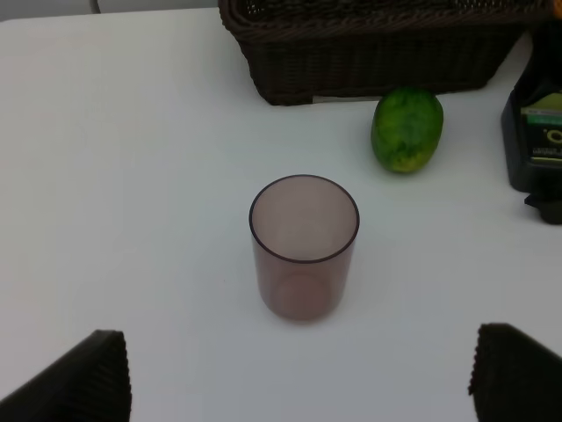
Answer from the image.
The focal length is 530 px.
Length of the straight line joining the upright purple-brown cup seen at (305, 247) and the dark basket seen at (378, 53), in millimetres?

217

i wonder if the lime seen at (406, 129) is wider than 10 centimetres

No

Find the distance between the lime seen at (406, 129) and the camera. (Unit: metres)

0.448

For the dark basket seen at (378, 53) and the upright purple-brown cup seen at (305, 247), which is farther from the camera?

dark basket

